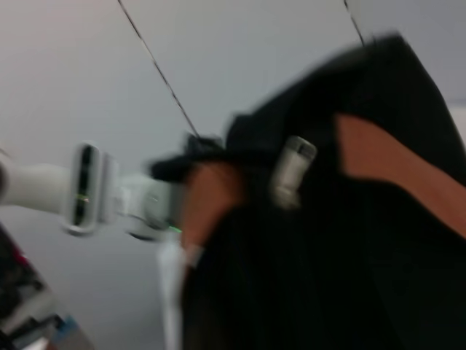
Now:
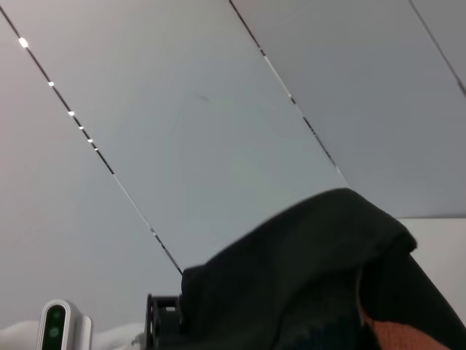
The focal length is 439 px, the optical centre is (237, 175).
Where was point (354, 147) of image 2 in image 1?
[380, 12]
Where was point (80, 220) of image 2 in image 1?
[91, 68]
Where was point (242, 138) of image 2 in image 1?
out of view
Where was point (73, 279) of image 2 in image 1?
[85, 127]
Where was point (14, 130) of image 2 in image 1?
out of view
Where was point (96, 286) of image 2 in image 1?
[108, 136]
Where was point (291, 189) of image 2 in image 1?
[307, 56]
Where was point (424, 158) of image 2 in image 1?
[453, 24]
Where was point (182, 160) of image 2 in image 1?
[196, 13]
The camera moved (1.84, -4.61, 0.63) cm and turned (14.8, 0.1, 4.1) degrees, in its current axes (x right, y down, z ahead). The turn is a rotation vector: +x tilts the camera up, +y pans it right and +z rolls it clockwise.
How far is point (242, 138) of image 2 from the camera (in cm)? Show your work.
Match in image 1: out of view, so can't triangulate
Depth ≈ 92.7 cm
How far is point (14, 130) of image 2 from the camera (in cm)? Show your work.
Match in image 1: out of view, so can't triangulate
Depth ≈ 81.8 cm
